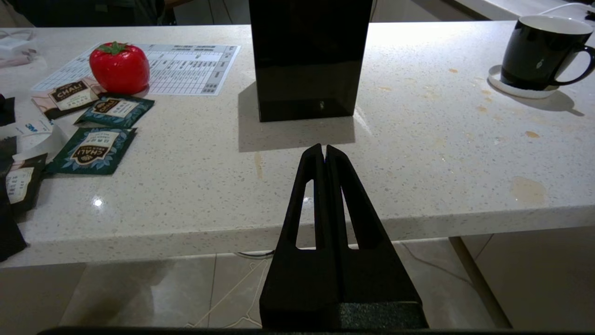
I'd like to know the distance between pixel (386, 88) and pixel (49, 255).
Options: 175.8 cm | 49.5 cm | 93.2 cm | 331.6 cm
49.5 cm
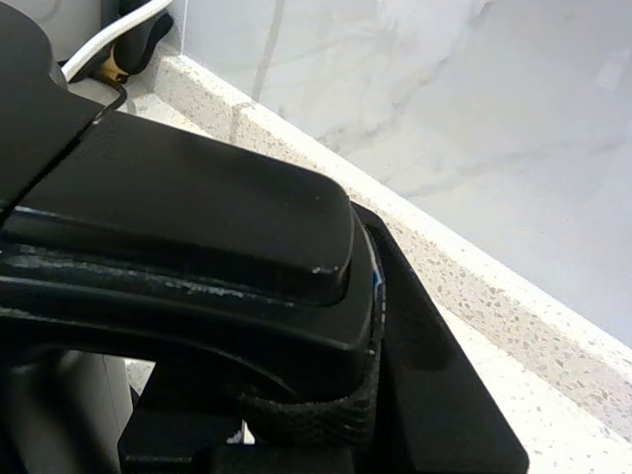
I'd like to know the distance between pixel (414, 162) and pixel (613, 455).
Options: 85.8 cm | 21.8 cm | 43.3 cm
21.8 cm
